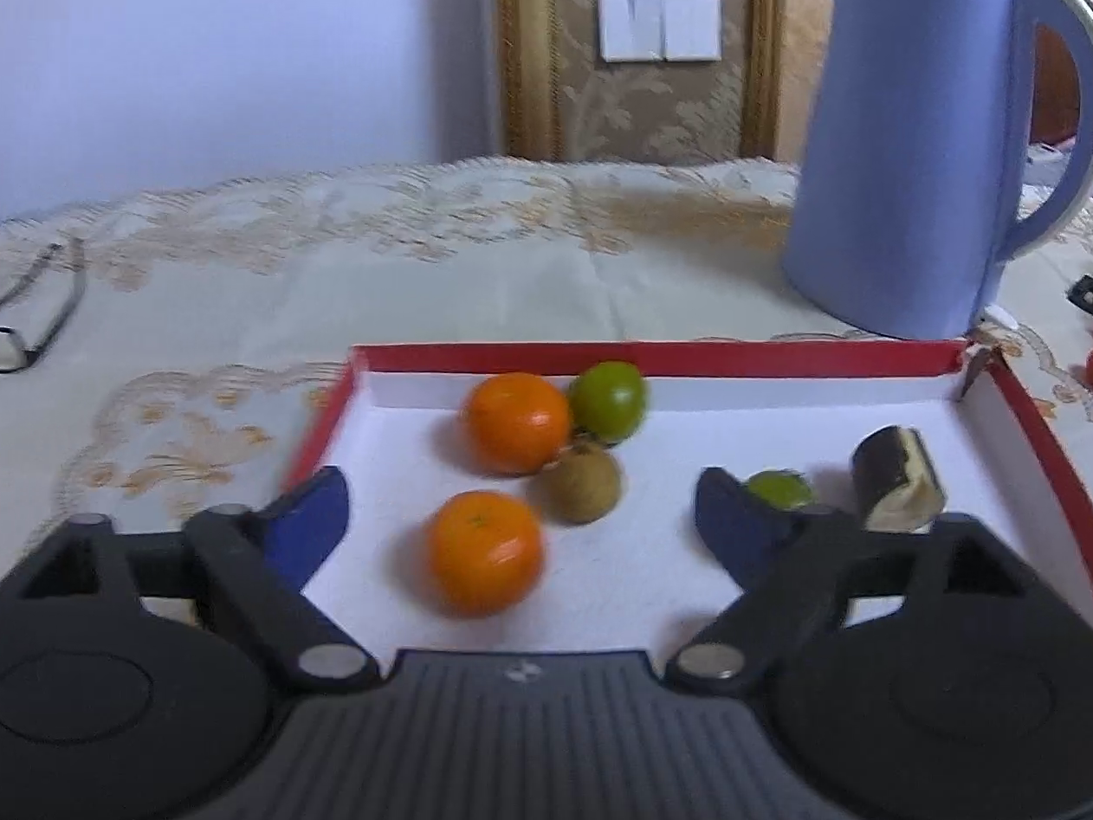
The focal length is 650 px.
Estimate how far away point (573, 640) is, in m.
0.200
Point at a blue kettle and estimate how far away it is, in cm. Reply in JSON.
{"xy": [904, 234], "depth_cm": 31.5}
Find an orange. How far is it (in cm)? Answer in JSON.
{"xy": [486, 535], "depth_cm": 20.0}
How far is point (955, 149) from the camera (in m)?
0.282
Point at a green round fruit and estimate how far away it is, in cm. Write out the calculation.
Location: (606, 394)
Opposite edges: (569, 403), (646, 403)
Span in the image = 646 − 569 = 77 px
Actual span ≈ 3.3 cm
Depth = focal length × actual span / span in the image = 650 × 3.3 / 77 = 27.9 cm
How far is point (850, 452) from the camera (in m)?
0.263
